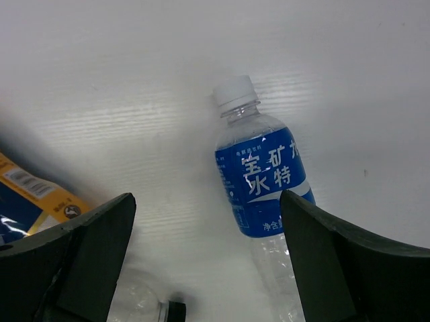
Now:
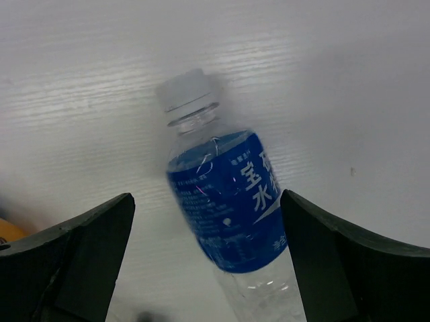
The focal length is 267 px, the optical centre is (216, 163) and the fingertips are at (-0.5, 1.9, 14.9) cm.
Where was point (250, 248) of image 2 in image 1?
[245, 219]
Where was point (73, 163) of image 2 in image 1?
[134, 151]
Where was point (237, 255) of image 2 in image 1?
[239, 220]
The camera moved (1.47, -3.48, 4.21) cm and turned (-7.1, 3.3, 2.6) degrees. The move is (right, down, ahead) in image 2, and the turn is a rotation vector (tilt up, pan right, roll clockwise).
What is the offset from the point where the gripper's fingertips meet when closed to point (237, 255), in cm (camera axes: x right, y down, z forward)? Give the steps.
Match in image 1: (239, 220)
Lens distortion: small
Corrected for the turn = (239, 220) rotated by (7.1, -3.3, -2.6) degrees = (225, 185)
Disparity in y = 185 - 255 = -70 px
Pixels from centre = 185 - 163 = 22 px
Depth = (focal length · move down - pixels from centre · move ahead) / disparity = (267 · (-3.48) - 22 · 4.21) / (-70) = (-929.16 - 92.62) / (-70) = -1021.78 / (-70) = 14.6 cm
Right of the camera = (x - centre x) · depth / focal length = (237 - 216) · 14.6 / 267 = 1.1 cm
Down from the camera = (y - centre y) · depth / focal length = (255 - 163) · 14.6 / 267 = 5.0 cm
From the fingertips = (right, down, depth) - fingertips = (1.1, 5.0, 14.6) - (-0.5, 1.9, 14.9) = (1.6, 3.1, -0.3) cm
Would closing now pinch that exact spot? no
